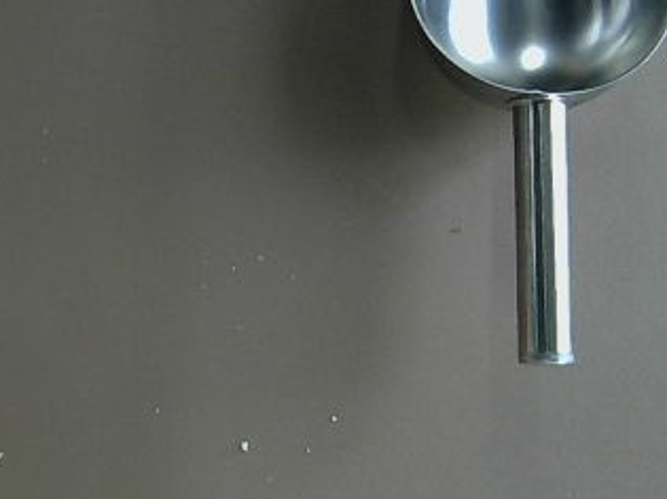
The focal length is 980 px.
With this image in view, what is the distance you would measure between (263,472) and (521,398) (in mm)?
106

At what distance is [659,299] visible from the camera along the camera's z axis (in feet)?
1.31

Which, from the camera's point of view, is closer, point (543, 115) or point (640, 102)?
point (543, 115)

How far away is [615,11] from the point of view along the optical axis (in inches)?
14.46

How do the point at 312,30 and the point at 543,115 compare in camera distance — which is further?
the point at 312,30

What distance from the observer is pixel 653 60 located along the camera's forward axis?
402mm

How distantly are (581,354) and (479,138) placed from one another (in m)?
0.09

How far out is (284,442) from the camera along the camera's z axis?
15.33 inches

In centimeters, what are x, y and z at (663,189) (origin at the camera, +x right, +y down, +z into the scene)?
(13.0, -2.4, 40.1)

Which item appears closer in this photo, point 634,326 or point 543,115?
point 543,115

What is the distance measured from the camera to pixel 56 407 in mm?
384

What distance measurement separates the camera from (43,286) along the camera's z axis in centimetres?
38.6

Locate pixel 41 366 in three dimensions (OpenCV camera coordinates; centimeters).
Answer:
(-11.7, 4.7, 38.5)

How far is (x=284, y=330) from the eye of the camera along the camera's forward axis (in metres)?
0.39

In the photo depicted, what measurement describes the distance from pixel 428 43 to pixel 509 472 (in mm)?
170

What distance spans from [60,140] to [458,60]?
16.0 centimetres

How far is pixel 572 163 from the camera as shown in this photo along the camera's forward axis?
1.309 ft

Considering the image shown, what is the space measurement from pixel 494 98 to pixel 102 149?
0.15 metres

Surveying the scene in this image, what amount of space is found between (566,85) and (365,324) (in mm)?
119

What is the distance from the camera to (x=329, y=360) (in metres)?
0.39

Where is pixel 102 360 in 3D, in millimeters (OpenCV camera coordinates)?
(-92, 45, 386)
